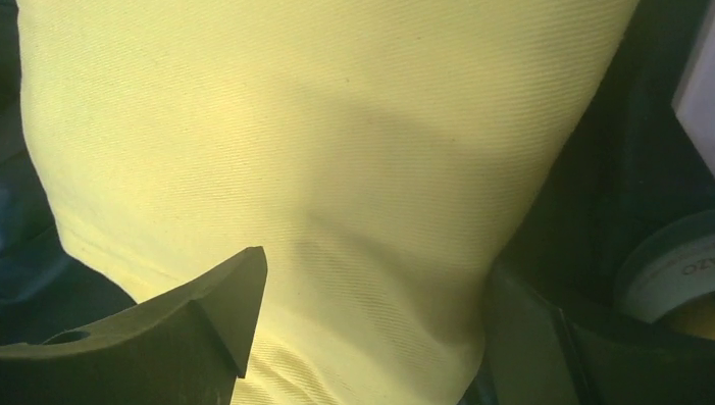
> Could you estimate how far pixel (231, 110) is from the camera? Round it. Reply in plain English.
Around 6 inches.
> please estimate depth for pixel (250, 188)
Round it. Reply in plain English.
Depth: 7 inches.
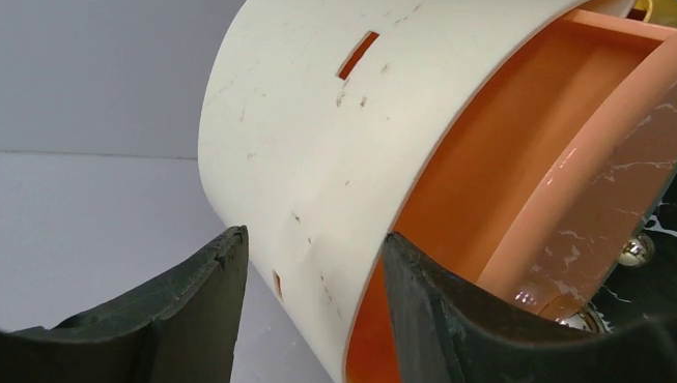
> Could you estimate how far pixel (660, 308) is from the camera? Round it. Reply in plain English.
Around 12 inches.
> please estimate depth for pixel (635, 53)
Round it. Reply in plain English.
Depth: 6 inches.
